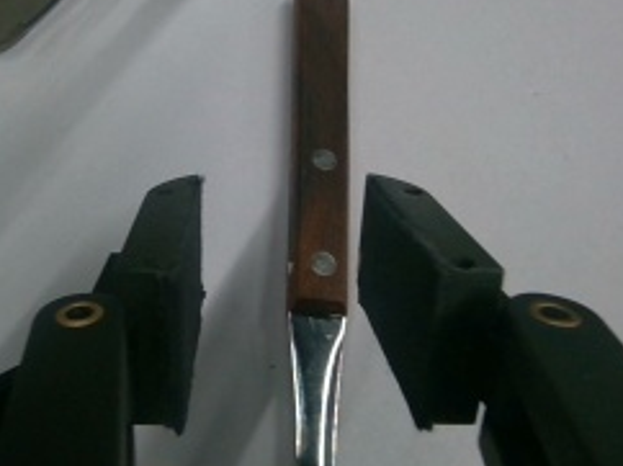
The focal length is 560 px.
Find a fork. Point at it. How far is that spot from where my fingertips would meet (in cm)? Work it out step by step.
Where the fingertips would meet: pixel (279, 222), depth ≈ 11.4 cm
Fork: pixel (317, 212), depth ≈ 13.1 cm
Ahead = object depth - fingertip depth = 13.1 - 11.4 = 1.7 cm
Right of the fingertips ≈ 1.1 cm
Down from the fingertips ≈ -0.1 cm
Distance = sqrt(ahead^2 + right^2 + down^2) = sqrt(1.7^2 + 1.1^2 + (-0.1)^2) = 2.0 cm
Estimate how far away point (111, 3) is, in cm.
16.5
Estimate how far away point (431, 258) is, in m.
0.07
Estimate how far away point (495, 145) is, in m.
0.16
